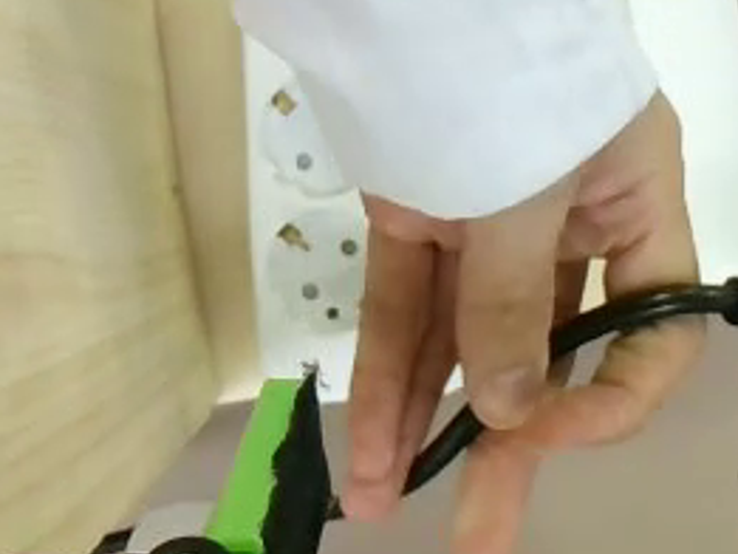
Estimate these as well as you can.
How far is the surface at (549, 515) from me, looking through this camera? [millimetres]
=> 409 millimetres
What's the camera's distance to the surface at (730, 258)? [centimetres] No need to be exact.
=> 34 centimetres
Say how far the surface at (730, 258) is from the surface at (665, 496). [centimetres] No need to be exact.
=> 12 centimetres
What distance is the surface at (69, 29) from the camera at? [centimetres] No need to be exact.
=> 25 centimetres
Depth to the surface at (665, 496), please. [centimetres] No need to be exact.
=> 41 centimetres
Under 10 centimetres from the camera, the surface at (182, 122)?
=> no
